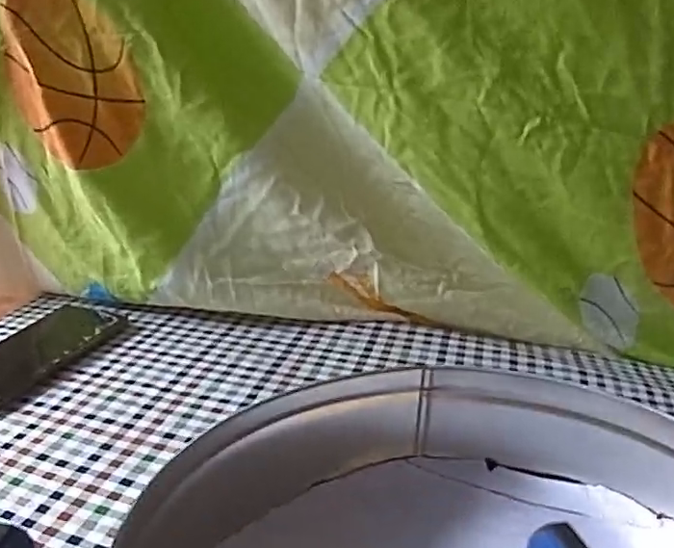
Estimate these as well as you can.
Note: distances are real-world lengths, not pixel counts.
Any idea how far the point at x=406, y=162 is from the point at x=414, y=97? 5.0 cm
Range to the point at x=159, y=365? 40.5 cm
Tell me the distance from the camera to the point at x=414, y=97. 41.2 cm
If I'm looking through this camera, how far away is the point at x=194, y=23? 41.9 cm
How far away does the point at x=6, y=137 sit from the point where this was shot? 45.3 cm
